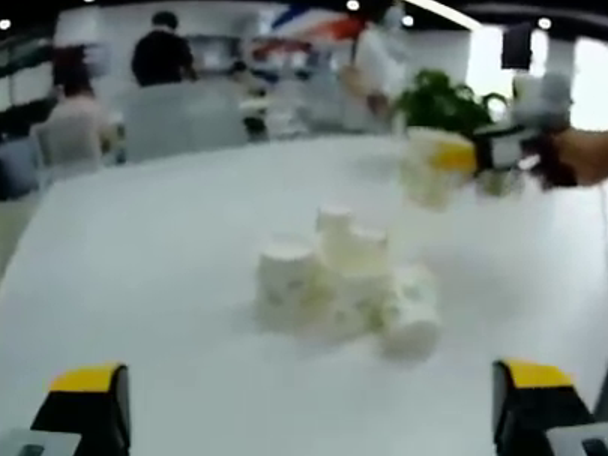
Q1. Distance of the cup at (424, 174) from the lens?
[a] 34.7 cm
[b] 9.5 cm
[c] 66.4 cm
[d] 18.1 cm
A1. a

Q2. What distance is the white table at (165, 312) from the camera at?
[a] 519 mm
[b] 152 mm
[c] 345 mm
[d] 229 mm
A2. c

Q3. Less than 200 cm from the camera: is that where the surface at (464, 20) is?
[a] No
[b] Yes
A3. a

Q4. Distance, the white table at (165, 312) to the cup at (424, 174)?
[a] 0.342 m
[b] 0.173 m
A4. a

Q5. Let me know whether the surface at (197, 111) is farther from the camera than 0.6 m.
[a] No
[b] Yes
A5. b

